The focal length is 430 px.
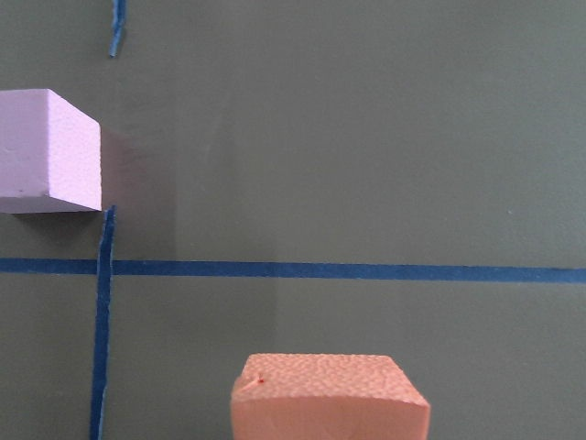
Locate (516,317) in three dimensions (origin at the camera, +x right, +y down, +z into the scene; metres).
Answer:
(0.147, 0.062, 0.280)

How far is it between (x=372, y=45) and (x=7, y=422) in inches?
13.74

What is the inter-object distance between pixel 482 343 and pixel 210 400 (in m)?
0.180

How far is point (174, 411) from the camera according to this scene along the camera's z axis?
0.892 ft

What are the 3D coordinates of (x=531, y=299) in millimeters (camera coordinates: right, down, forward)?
(157, 51, 281)

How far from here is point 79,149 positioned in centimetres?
26.2

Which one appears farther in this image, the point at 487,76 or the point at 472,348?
the point at 487,76

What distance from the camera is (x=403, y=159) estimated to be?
0.291 m

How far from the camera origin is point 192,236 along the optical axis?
0.935 feet

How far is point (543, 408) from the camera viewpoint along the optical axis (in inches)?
10.74

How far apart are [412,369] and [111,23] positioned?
0.315 meters

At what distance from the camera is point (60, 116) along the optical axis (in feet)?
0.802

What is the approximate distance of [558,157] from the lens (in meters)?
0.292

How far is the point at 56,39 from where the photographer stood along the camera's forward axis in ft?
0.986

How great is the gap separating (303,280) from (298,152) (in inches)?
3.43

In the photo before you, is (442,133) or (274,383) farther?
(442,133)

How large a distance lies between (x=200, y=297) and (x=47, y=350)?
10.5cm

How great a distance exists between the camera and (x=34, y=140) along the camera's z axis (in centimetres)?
23.1

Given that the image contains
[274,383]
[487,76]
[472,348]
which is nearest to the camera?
[274,383]

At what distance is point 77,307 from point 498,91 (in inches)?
12.65

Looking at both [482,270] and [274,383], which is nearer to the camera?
[274,383]

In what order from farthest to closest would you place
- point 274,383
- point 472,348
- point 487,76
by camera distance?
1. point 487,76
2. point 472,348
3. point 274,383

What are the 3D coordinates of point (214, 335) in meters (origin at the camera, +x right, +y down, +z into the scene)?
(-0.051, 0.074, 0.277)
